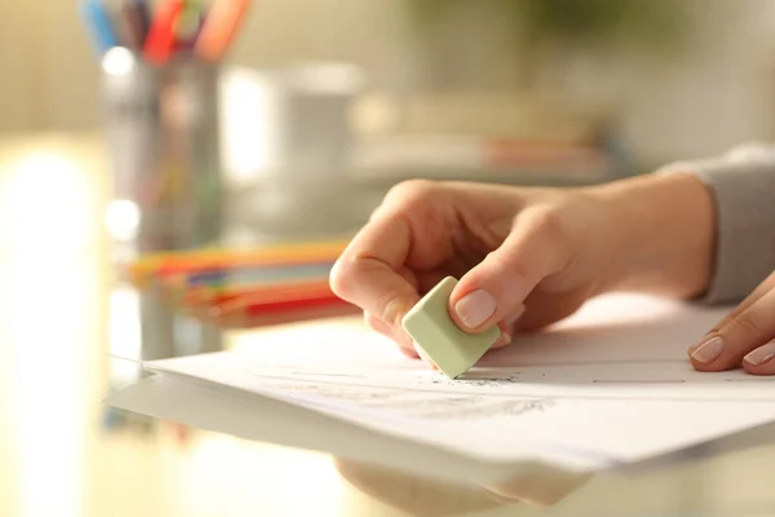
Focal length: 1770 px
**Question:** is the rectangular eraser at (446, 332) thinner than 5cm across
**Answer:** yes

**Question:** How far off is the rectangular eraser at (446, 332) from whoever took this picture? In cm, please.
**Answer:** 54cm

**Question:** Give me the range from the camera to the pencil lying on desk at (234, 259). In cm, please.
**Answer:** 82cm

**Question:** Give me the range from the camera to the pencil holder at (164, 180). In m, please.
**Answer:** 0.92m

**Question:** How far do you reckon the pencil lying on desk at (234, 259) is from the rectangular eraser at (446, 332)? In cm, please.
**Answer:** 30cm

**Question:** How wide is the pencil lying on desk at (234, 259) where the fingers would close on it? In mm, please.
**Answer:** 7mm

